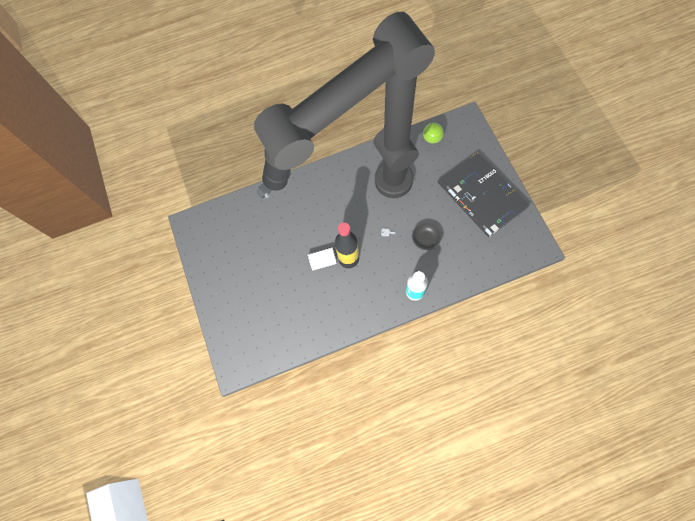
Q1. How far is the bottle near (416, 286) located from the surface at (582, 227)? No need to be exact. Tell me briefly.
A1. Around 5 feet, point to point.

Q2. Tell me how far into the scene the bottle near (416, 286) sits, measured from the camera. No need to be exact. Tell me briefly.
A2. It's roughly 4 feet from the lens.

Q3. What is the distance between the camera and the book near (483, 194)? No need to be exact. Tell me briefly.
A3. That's 5 feet.

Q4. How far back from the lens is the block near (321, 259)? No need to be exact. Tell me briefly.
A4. It's about 5 feet away.

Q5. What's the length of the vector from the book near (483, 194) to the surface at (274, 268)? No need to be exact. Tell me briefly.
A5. I get 2 feet.

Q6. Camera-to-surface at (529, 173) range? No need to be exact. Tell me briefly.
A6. It's roughly 8 feet from the lens.

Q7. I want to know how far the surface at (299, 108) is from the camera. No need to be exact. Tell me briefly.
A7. 3 feet or so.

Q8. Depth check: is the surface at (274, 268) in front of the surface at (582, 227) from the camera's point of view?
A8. yep

